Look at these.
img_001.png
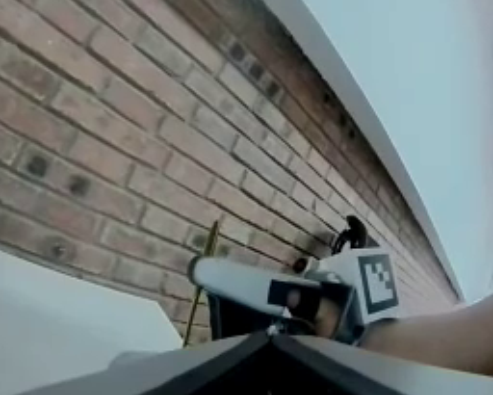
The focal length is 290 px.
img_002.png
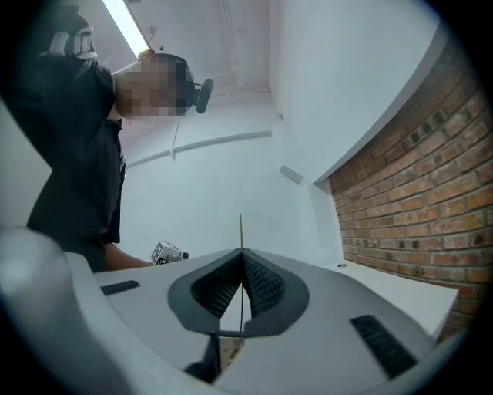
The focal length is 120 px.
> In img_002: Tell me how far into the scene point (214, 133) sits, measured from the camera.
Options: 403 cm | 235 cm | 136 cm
136 cm
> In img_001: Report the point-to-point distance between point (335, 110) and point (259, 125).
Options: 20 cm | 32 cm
32 cm
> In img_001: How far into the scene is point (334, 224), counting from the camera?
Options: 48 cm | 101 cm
101 cm
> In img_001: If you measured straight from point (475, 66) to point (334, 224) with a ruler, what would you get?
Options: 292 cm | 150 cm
150 cm
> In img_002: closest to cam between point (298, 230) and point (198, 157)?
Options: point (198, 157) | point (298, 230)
point (298, 230)
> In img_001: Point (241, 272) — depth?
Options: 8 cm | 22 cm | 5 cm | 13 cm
22 cm
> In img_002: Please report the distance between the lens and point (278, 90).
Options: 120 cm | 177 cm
120 cm
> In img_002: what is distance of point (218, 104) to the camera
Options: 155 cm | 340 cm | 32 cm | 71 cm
155 cm
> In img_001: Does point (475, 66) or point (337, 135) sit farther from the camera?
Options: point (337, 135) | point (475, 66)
point (475, 66)
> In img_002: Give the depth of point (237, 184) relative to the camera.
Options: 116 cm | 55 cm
116 cm
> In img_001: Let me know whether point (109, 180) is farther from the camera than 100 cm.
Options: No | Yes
No
